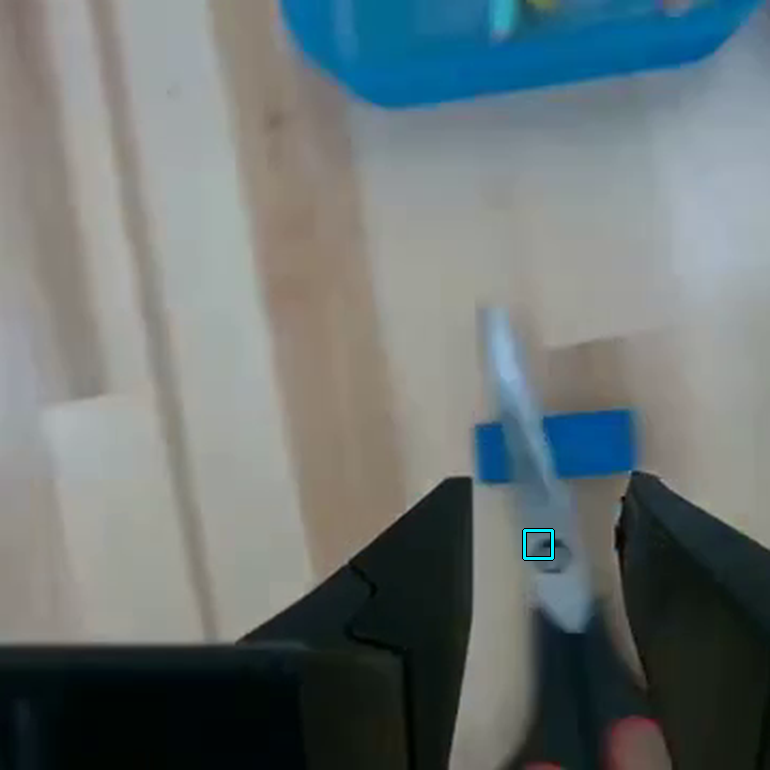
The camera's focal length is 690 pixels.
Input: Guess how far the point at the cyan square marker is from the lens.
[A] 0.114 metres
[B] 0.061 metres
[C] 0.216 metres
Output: C
